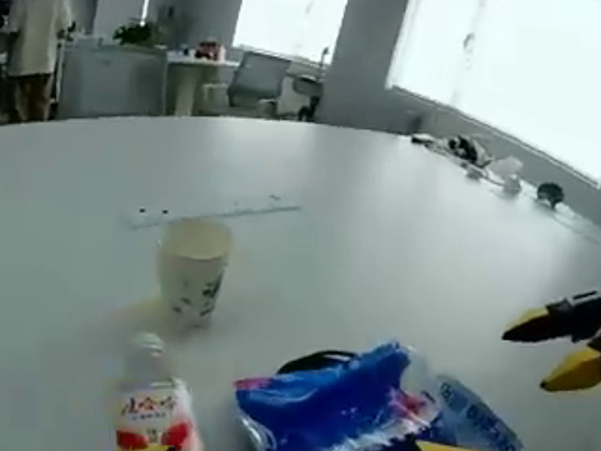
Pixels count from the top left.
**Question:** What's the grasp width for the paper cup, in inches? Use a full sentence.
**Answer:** The real width of the paper cup is roughly 2.1 in.

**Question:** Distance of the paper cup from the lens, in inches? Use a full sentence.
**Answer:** Measured from the camera, the paper cup is 13.0 in away.

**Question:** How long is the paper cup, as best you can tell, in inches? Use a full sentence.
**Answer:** The span of the paper cup along its longest direction is 3.7 in.

